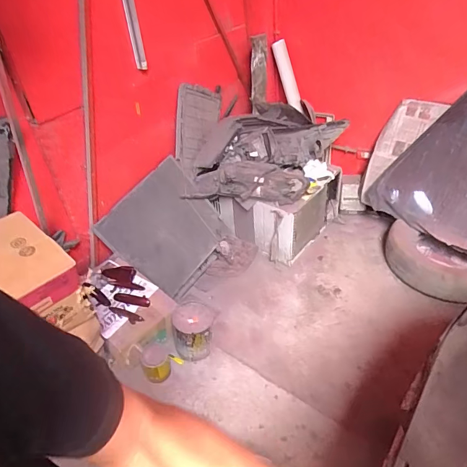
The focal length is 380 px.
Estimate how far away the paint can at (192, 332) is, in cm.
157.1
